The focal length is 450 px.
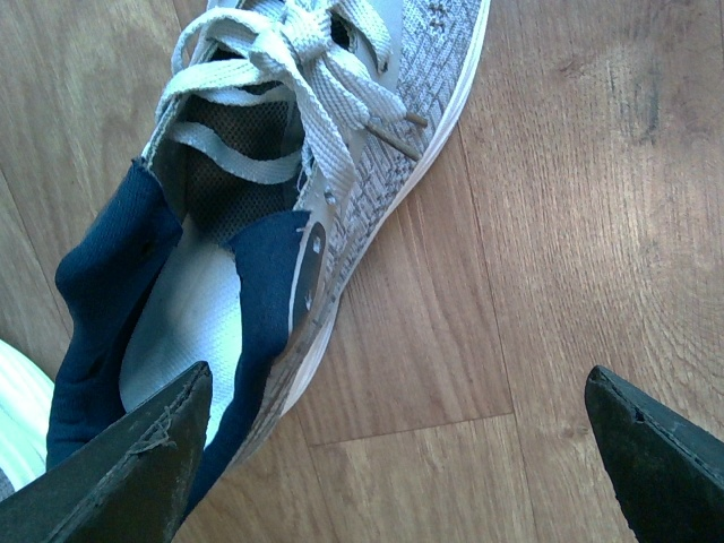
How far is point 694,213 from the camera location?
0.623 feet

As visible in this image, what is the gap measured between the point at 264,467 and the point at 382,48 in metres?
0.206

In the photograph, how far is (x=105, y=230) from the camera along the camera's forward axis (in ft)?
0.333

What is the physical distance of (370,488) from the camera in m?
0.233

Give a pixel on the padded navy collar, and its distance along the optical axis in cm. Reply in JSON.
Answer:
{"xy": [114, 273], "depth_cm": 10.9}

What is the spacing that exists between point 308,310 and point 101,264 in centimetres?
4.9

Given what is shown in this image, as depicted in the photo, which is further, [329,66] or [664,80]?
[664,80]

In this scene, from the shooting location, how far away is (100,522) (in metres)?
0.062

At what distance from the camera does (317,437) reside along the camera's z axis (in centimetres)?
22.9

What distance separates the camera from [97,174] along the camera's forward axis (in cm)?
20.5

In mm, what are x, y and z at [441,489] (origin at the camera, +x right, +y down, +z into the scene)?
(41, 109, 231)

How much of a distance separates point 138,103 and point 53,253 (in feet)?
0.278

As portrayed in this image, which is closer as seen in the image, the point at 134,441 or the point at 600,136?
the point at 134,441

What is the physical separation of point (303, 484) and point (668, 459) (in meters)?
0.198

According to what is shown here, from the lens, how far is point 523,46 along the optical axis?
0.592ft

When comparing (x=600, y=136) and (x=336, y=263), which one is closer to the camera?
(x=336, y=263)

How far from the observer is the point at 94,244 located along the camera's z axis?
0.336ft

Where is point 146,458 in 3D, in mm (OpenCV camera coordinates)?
(-35, 29, 72)
